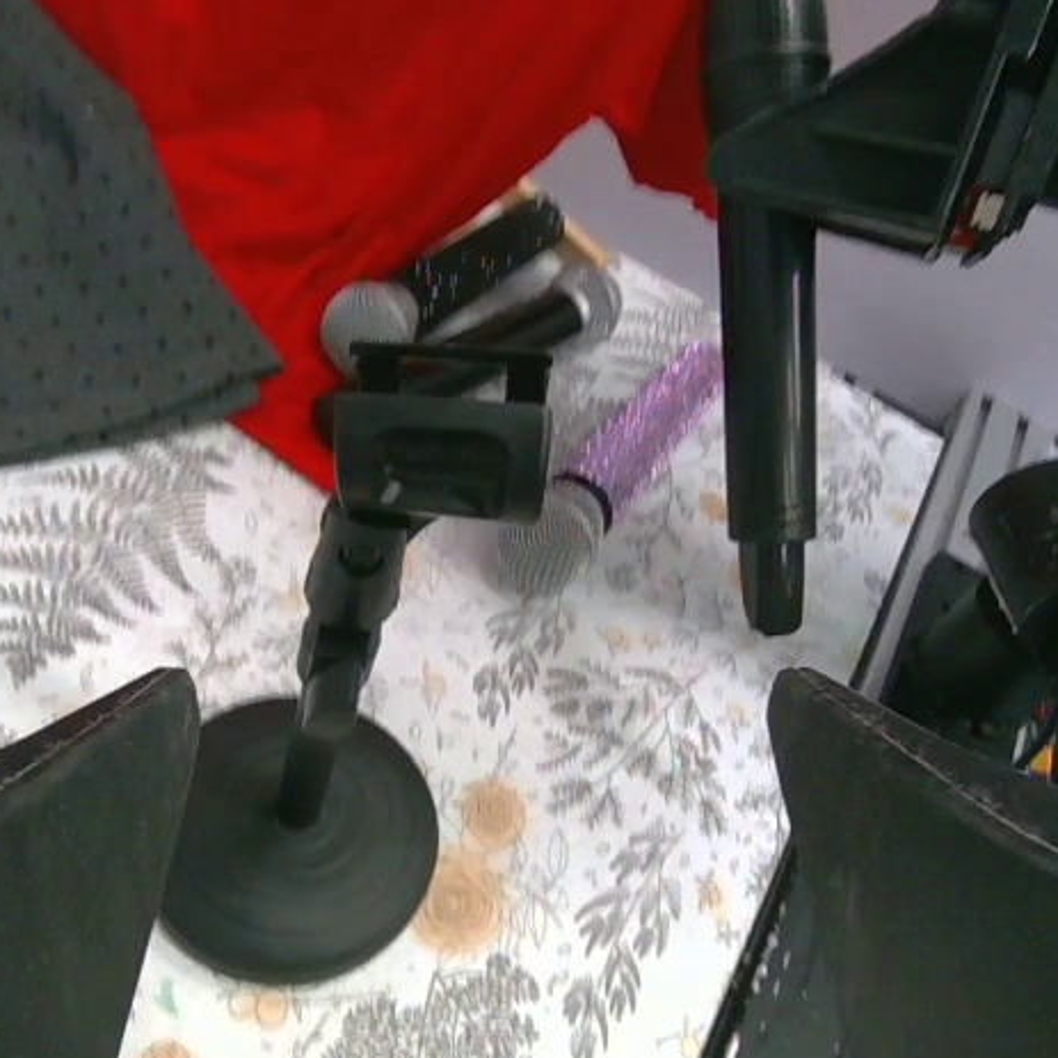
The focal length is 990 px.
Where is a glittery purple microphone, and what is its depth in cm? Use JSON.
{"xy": [549, 554], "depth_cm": 46.7}
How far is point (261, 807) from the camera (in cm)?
36.2
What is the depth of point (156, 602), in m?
0.43
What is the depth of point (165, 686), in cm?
13.5
